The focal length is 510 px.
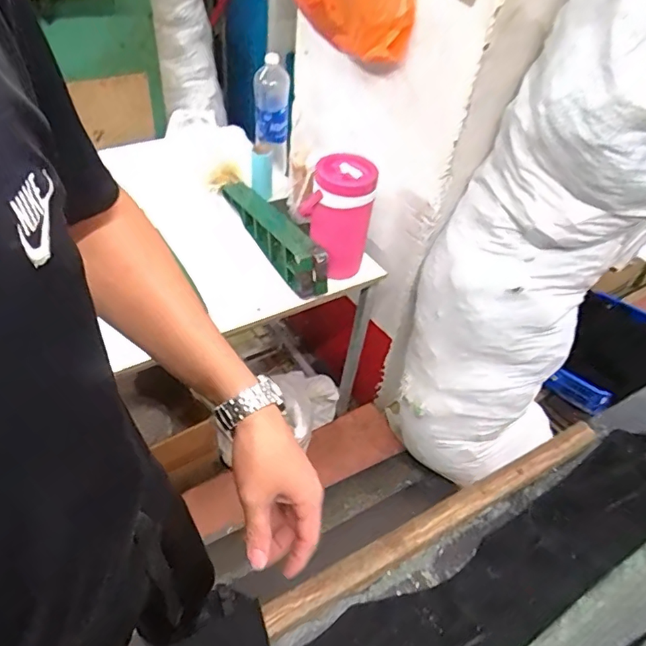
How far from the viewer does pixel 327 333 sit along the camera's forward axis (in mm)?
1854

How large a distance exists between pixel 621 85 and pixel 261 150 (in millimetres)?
873

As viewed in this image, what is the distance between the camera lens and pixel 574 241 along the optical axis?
1117 millimetres

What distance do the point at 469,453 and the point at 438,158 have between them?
0.770 metres

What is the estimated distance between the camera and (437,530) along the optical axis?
0.503 meters

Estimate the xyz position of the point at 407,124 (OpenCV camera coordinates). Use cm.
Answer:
(20.3, -47.2, 134.7)

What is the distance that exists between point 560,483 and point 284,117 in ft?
4.024

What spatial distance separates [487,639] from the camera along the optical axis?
42.7cm

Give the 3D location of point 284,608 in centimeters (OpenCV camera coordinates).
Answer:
(-3.5, 26.0, 42.3)

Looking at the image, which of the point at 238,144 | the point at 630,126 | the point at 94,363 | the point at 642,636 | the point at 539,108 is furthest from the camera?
the point at 238,144

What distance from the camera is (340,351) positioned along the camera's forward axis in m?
1.808

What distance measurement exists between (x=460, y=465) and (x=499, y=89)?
0.928 meters

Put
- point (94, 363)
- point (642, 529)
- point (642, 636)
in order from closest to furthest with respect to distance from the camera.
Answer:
1. point (94, 363)
2. point (642, 636)
3. point (642, 529)

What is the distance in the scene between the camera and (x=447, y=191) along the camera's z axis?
1305 mm

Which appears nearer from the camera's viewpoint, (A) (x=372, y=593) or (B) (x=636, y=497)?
(A) (x=372, y=593)

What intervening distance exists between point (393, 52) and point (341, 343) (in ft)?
2.906

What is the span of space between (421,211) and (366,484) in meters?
0.838

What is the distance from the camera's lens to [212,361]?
16.86 inches

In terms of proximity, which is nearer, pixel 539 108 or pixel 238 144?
pixel 539 108

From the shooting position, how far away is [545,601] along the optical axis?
17.89 inches

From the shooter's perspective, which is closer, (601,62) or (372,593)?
(372,593)

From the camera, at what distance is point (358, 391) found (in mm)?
1865

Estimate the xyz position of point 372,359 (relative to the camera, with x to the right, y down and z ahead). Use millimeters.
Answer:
(167, 143, 1752)
